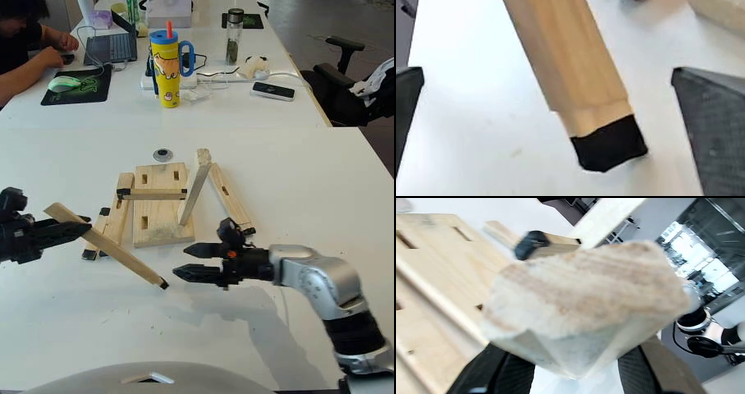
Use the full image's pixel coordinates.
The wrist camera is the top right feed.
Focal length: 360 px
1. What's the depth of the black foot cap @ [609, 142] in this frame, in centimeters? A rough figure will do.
It's roughly 15cm from the lens.
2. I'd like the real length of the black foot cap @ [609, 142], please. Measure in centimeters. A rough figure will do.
3cm, roughly.
